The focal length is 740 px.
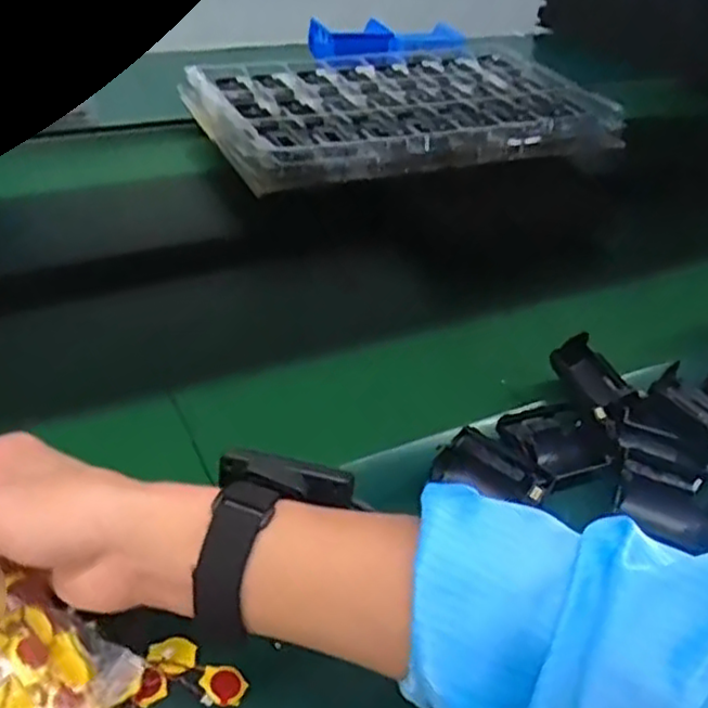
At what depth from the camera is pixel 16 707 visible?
1.045 ft

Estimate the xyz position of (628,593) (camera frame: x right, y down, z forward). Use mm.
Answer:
(105, 92, 285)

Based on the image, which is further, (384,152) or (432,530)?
(384,152)

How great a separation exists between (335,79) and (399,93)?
0.093 metres

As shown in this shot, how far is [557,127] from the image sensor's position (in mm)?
982

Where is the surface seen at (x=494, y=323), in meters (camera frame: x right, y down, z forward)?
(0.135, -0.029, 0.709)

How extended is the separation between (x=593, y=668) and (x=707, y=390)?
382 millimetres

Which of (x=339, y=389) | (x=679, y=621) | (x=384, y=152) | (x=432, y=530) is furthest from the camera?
(x=384, y=152)

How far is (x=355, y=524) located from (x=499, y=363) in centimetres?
35.2

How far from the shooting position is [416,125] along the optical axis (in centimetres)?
91.4

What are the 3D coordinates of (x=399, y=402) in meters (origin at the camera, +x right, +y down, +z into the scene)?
(0.040, 0.043, 0.658)

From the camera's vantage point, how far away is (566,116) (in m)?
0.993

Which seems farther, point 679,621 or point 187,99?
point 187,99

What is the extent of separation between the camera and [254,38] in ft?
6.300

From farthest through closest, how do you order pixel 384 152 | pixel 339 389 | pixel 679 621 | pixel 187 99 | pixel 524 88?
pixel 524 88 → pixel 187 99 → pixel 384 152 → pixel 339 389 → pixel 679 621

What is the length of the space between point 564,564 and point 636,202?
869 mm

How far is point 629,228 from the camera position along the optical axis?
41.74 inches

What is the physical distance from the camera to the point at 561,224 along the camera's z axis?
108.0cm

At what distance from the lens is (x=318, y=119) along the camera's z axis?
0.902m

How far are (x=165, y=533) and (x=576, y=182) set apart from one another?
35.22 inches

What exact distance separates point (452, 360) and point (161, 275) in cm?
36.3

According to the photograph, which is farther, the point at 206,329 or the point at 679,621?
the point at 206,329

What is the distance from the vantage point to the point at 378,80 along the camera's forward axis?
1045 mm
